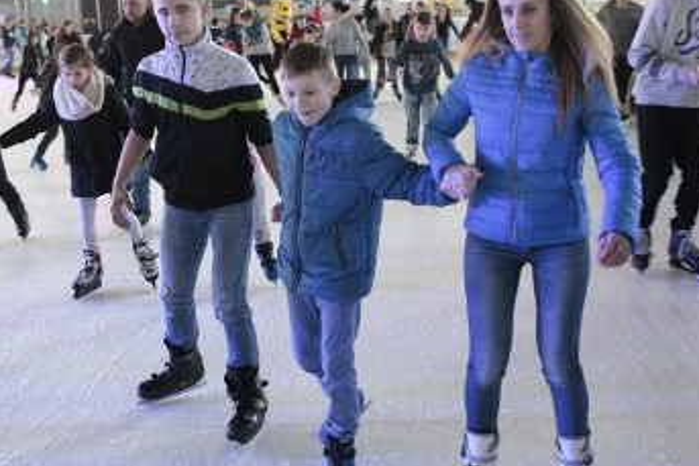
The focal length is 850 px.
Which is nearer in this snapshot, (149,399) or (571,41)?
(571,41)

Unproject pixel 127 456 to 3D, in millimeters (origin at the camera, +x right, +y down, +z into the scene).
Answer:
(-600, 604, 2290)

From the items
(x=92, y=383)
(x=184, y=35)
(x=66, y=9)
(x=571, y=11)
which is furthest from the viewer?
(x=66, y=9)

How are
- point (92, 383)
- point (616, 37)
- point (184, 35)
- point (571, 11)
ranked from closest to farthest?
point (571, 11) → point (184, 35) → point (92, 383) → point (616, 37)

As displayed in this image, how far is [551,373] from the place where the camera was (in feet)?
6.18

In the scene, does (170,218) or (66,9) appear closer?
(170,218)

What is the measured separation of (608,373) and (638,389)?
141mm

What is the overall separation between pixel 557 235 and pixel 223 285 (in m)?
0.99

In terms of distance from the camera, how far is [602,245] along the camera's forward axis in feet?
5.67

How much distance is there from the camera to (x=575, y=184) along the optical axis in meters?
1.81

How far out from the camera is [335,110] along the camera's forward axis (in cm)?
193

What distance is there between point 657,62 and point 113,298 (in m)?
2.45

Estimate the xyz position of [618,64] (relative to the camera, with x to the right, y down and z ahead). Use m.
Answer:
(2.49, -1.57, 7.88)

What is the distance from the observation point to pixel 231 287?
238 centimetres

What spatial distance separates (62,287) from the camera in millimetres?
3808

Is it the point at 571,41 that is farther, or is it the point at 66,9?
the point at 66,9

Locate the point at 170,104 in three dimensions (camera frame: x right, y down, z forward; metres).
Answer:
(-0.51, -0.36, 2.36)

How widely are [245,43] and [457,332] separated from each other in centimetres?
816

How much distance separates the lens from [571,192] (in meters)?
1.80

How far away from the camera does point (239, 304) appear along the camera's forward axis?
2381 millimetres

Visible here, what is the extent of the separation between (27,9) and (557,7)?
70.2ft

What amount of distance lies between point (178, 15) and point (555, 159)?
111cm

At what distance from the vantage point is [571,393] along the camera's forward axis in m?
1.88
